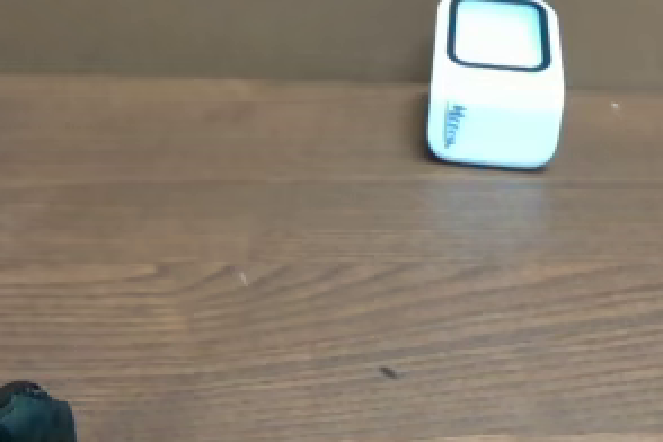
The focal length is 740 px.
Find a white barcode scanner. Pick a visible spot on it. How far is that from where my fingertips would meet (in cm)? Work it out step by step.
Where the fingertips would meet: pixel (406, 429), depth ≈ 9.5 cm
White barcode scanner: pixel (497, 77), depth ≈ 49.4 cm
Forward = object depth − fingertip depth = 49.4 − 9.5 = 39.9 cm
Right of the fingertips ≈ 5.7 cm
Down from the fingertips ≈ -9.6 cm
Total distance = √(forward² + right² + down²) = √(39.9² + 5.7² + (-9.6)²) = 41.4 cm
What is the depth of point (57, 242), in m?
0.406
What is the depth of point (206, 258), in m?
0.403
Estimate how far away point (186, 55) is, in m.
0.629
